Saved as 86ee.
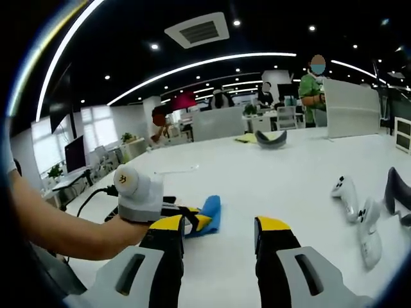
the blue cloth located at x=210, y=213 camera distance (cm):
27
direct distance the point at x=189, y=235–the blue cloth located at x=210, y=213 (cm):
7
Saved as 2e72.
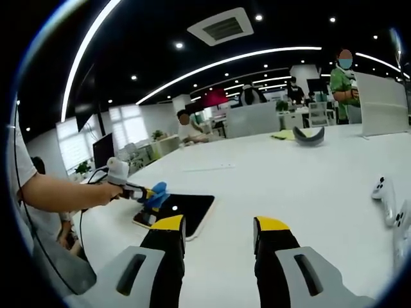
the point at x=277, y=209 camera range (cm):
25
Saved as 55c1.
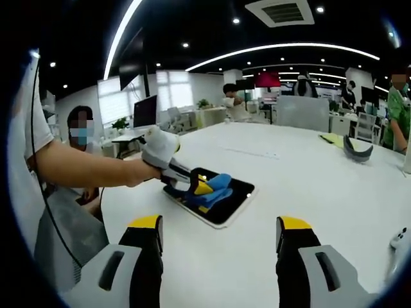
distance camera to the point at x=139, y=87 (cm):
360
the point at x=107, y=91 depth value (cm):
293
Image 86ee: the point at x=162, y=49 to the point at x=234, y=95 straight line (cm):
380
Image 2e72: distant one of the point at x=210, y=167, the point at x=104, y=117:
point at x=104, y=117
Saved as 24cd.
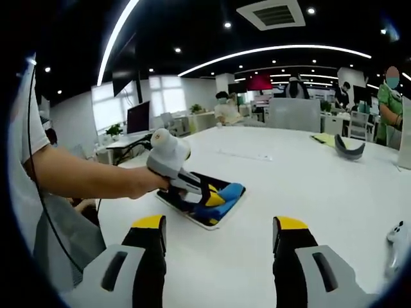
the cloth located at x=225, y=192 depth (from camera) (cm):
30
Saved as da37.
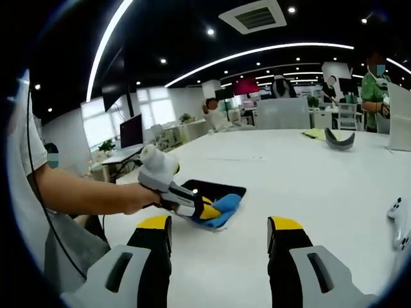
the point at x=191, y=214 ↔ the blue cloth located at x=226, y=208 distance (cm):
8
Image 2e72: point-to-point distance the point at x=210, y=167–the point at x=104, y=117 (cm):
503
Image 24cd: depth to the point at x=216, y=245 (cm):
20
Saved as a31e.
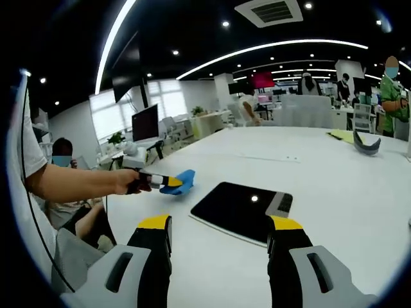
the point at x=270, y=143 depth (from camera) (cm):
67
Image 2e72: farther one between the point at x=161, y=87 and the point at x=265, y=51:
point at x=161, y=87
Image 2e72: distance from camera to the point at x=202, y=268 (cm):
16
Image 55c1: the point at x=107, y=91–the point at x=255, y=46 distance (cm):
465
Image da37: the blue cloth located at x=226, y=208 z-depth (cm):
28
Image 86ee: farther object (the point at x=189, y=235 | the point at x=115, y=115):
point at x=115, y=115
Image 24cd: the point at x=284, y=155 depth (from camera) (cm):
51
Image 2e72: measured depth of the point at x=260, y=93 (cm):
215
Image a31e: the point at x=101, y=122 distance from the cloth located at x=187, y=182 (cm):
440
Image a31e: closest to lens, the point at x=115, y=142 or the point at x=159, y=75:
point at x=115, y=142
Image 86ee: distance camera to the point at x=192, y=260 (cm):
18
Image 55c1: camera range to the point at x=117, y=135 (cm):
201
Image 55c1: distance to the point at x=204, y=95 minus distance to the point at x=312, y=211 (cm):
522
